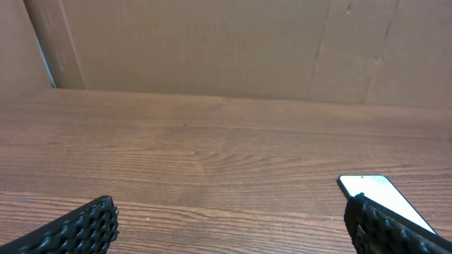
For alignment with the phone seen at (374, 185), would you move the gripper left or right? Right, I think.
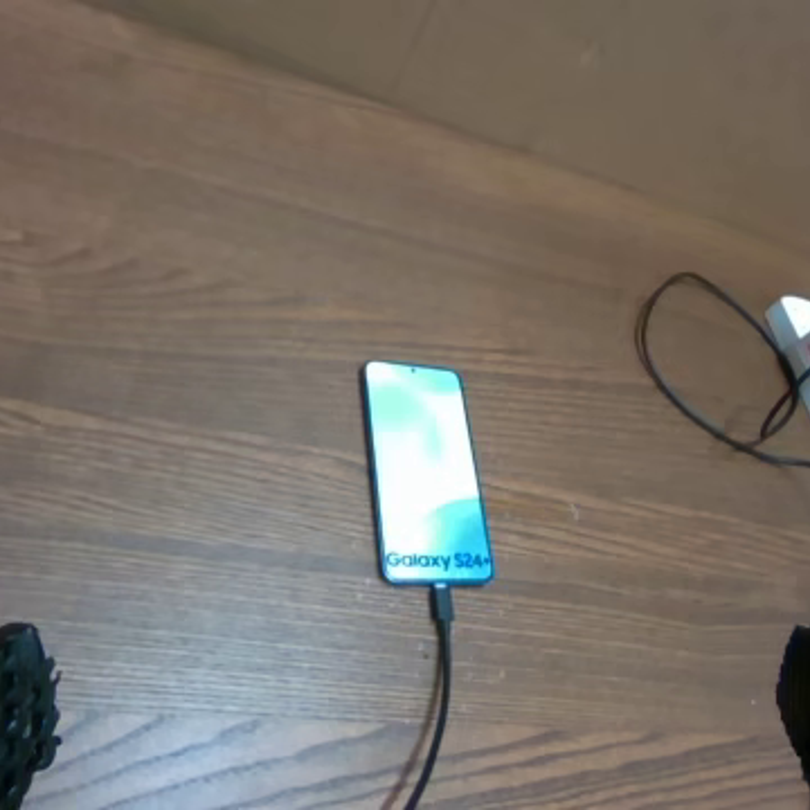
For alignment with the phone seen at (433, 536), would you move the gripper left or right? Right, I think.
